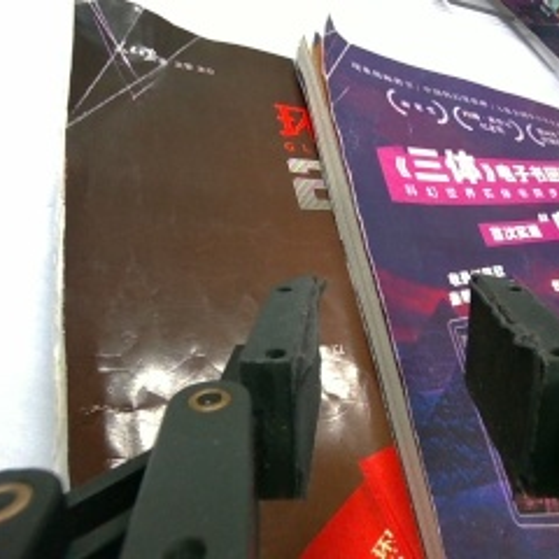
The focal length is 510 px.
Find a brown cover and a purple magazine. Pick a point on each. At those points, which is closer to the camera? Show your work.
Brown cover: pixel (194, 231), depth ≈ 14.1 cm
Purple magazine: pixel (497, 192), depth ≈ 20.2 cm
Compare the depths: 14.1 < 20.2
Answer: brown cover
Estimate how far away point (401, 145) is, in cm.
18.9
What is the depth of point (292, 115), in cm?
18.6
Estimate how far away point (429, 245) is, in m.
0.169
